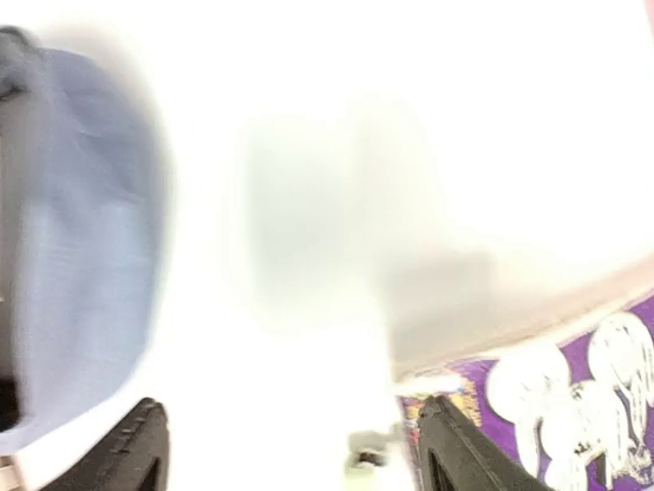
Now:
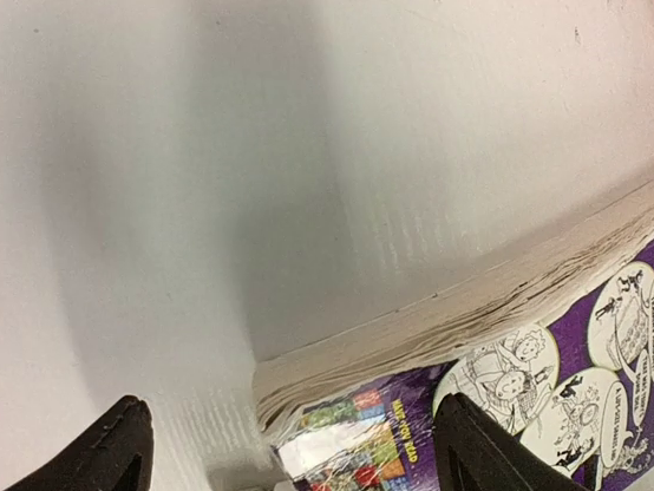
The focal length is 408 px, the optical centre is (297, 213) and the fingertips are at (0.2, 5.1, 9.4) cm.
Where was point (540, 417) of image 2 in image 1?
[556, 410]
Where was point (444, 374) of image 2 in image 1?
[492, 368]
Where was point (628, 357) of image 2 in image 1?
[622, 377]
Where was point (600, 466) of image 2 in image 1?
[608, 466]
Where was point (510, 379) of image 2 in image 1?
[536, 380]
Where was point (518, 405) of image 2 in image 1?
[543, 400]
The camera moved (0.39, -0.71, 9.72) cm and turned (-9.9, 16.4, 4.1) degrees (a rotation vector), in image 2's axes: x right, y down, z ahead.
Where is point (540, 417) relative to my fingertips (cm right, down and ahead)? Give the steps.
Match in image 1: (556, 410)
Lens distortion: too large to triangulate
Depth by eye ≈ 10.1 cm
Right of the camera ≈ 7.6 cm
Down from the camera ≈ 6.4 cm
From the fingertips = (right, down, depth) − fingertips = (7.6, 6.4, 10.1) − (0.2, 5.1, 9.4) = (7.4, 1.3, 0.7) cm
Between the fingers? no
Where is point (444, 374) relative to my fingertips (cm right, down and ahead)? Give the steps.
Match in image 1: (492, 368)
Lens distortion: too large to triangulate
Depth by eye ≈ 9.7 cm
Right of the camera ≈ 3.9 cm
Down from the camera ≈ 4.3 cm
From the fingertips = (right, down, depth) − fingertips = (3.9, 4.3, 9.7) − (0.2, 5.1, 9.4) = (3.7, -0.8, 0.3) cm
Between the fingers? maybe
